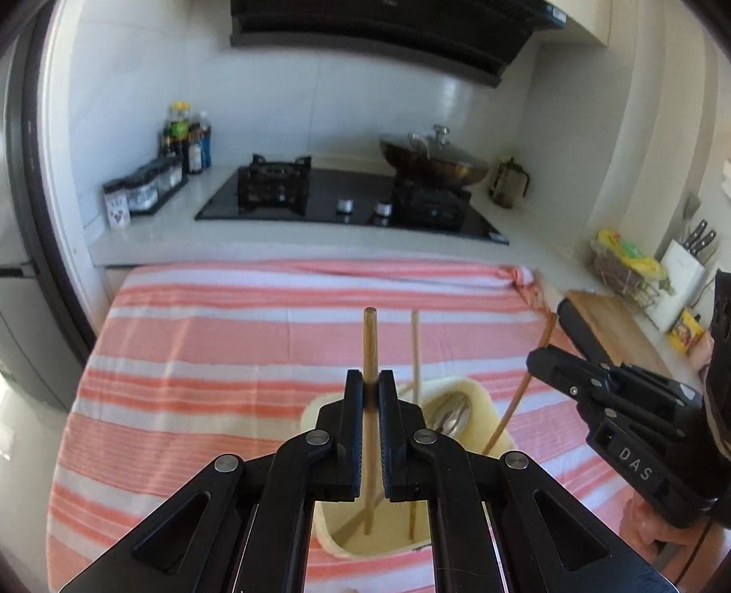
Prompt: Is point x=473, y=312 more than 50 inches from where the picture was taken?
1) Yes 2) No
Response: 2) No

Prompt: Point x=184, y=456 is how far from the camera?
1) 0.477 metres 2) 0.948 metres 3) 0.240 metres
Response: 3) 0.240 metres

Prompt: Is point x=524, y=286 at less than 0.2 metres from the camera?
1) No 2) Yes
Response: 1) No

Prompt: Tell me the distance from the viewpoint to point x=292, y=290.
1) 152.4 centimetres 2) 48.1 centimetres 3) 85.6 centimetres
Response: 2) 48.1 centimetres

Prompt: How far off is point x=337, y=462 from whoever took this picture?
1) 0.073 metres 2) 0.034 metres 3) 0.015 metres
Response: 1) 0.073 metres

